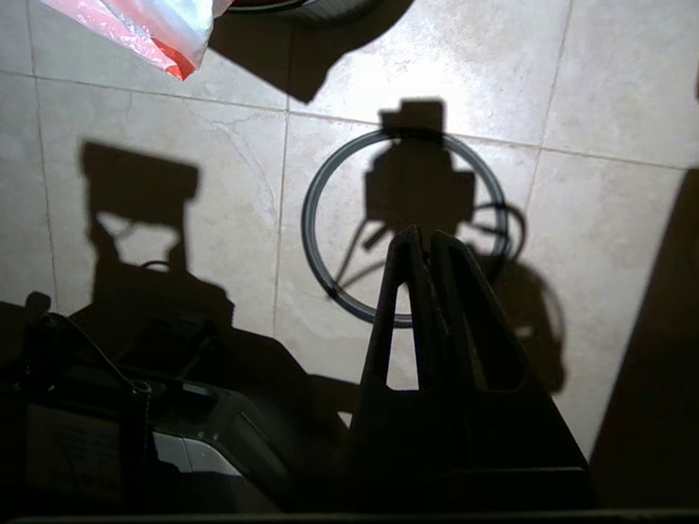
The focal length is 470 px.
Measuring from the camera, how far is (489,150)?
546 millimetres

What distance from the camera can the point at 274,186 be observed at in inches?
23.43

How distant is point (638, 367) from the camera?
60.1 centimetres

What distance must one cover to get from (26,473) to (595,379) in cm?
64.9

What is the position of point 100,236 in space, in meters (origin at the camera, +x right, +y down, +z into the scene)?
(-0.326, -0.033, 0.648)

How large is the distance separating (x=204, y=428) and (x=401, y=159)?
14.10 inches

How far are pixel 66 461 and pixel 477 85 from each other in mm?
555

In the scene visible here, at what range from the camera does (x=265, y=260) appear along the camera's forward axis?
2.054ft

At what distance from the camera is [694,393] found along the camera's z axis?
602 mm

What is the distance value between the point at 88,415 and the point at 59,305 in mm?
338

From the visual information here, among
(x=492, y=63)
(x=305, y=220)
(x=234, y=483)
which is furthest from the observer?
(x=305, y=220)

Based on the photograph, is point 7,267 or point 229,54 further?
point 7,267

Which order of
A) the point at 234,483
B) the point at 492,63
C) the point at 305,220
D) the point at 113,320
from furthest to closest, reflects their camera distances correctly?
the point at 113,320, the point at 305,220, the point at 492,63, the point at 234,483

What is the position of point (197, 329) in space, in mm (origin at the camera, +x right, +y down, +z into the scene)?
(-181, 82, 583)

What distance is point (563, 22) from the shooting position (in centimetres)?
49.6

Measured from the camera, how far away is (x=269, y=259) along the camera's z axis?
62.5 cm

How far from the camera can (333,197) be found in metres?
0.58

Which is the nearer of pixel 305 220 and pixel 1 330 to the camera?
pixel 305 220

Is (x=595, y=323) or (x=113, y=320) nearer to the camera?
(x=595, y=323)

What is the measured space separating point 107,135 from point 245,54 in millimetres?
202

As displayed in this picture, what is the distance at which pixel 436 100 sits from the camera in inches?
21.19

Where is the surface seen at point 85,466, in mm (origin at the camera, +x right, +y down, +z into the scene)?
(-233, 182, 433)

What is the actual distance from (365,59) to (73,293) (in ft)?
1.66
